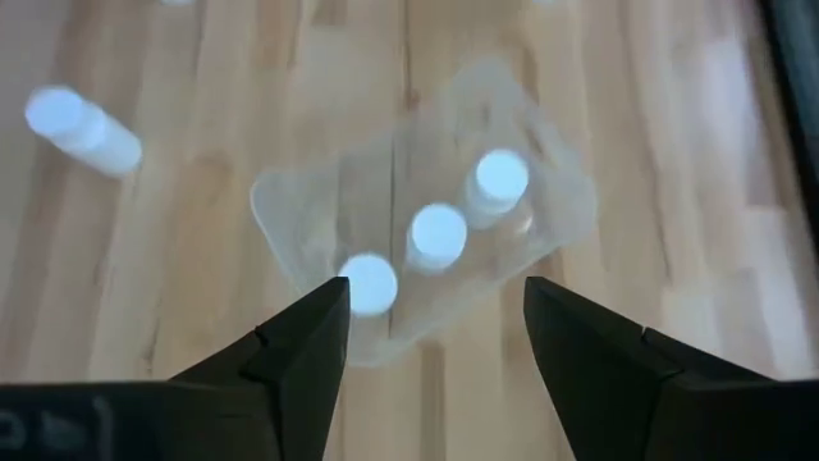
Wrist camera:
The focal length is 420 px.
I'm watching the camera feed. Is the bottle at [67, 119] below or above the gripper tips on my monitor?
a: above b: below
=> a
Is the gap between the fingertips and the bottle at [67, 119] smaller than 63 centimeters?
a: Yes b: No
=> a
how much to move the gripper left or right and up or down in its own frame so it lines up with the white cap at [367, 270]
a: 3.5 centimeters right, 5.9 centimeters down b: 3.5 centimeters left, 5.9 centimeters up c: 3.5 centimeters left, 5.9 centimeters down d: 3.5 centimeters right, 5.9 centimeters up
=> c
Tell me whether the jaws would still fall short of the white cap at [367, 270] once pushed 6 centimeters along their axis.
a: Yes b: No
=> a
